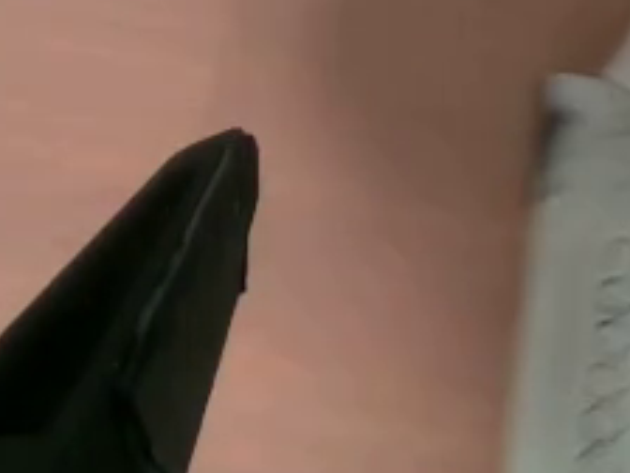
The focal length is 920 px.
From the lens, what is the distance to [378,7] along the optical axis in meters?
0.221

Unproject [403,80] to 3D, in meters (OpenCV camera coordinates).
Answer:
(0.021, -0.037, 0.216)

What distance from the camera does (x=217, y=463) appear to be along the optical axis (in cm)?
21.2

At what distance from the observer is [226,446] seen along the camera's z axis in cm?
21.2

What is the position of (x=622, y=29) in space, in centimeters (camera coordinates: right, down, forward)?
(7.2, -4.9, 20.7)

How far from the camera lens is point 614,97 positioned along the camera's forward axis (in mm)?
204

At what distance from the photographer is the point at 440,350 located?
20.5 centimetres

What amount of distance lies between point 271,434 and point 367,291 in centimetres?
3.7

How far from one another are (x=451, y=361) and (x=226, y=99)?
8.1cm

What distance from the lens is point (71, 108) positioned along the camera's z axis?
23.3 centimetres

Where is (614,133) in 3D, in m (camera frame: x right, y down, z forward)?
(0.068, -0.023, 0.202)

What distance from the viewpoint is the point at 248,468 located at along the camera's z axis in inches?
8.27

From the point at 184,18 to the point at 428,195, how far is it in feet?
0.240

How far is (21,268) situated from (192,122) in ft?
0.162

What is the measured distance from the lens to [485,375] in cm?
20.2

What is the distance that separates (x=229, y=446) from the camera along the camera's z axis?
0.212 meters
